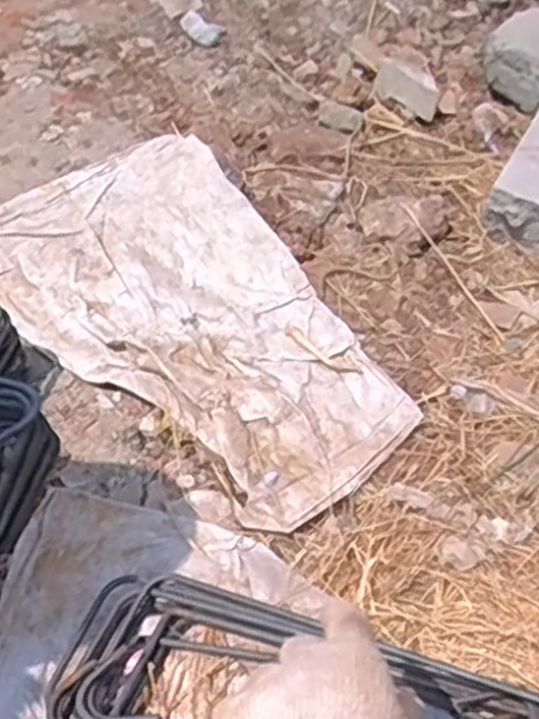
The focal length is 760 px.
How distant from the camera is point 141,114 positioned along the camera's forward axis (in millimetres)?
1414

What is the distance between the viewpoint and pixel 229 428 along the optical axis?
90.6 cm

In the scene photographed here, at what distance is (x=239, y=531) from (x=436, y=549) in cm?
21.8

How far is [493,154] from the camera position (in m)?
1.448

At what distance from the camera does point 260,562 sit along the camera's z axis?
2.647ft

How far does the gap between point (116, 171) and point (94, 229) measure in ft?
0.503

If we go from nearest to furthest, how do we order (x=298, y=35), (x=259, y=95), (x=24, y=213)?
1. (x=24, y=213)
2. (x=259, y=95)
3. (x=298, y=35)

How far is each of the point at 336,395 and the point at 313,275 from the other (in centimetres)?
24.0

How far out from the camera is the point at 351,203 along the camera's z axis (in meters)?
1.258

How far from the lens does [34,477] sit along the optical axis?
0.683 meters

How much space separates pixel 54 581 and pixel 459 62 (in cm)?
141.7

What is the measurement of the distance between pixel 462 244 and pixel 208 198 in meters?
0.406

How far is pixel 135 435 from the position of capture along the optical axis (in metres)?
0.924

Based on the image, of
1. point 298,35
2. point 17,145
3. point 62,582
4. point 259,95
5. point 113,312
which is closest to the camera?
point 62,582

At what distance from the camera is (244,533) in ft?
2.748

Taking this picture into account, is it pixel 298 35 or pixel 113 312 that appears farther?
pixel 298 35

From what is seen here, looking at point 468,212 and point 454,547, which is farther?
point 468,212

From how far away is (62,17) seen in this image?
164.0 centimetres

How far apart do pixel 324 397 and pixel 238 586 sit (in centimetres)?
27.5

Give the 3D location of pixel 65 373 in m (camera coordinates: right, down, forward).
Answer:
(-0.256, 0.019, 0.979)

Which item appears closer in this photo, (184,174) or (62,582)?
(62,582)

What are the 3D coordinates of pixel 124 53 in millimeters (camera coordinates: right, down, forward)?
(-283, -601, 1564)

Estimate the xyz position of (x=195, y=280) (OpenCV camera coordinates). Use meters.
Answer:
(-0.104, -0.111, 1.096)
